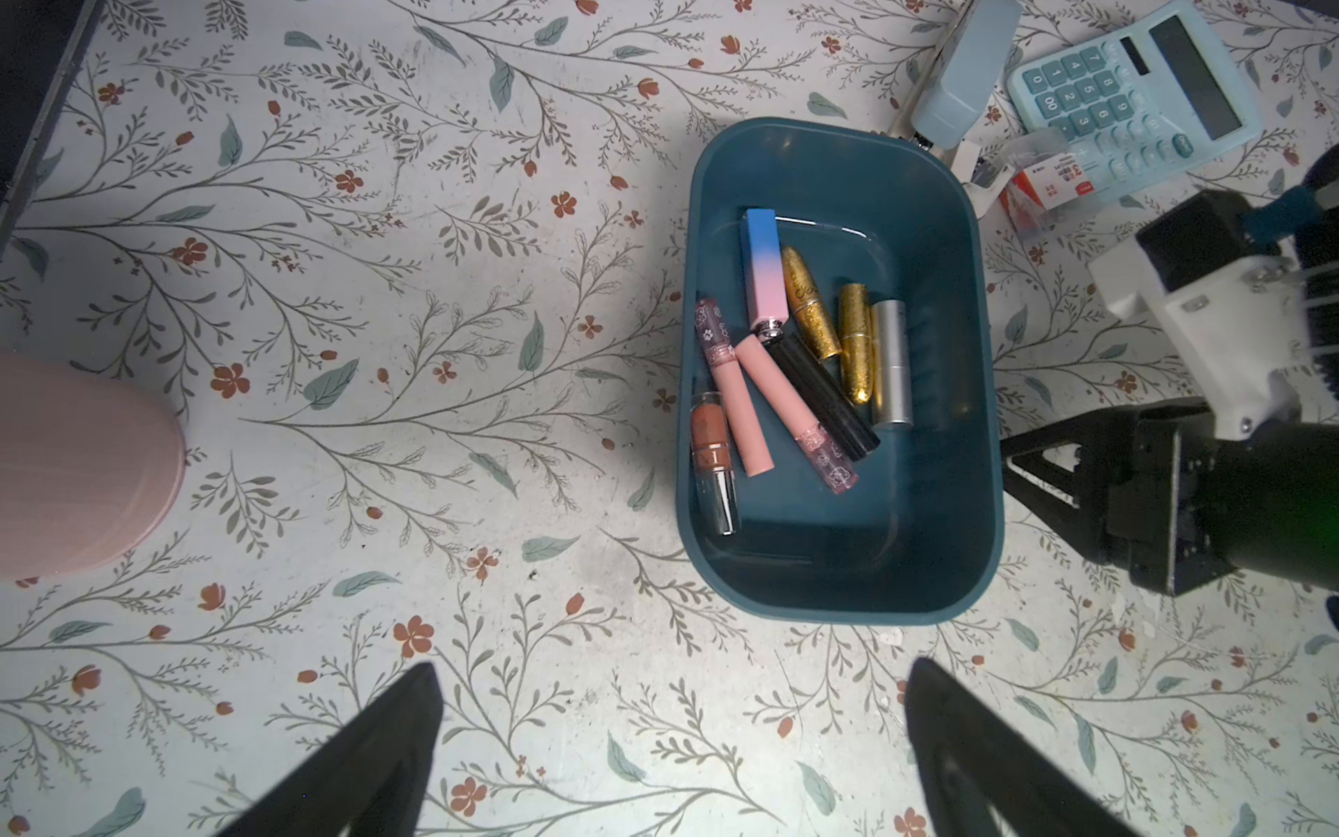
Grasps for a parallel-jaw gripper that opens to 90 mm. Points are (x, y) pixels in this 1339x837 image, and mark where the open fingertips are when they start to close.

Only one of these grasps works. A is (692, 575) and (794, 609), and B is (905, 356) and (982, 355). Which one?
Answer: B

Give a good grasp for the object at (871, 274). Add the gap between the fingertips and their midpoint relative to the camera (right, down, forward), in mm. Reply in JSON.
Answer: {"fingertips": [[725, 651], [760, 537]], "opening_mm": 54, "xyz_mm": [37, 81, 232]}

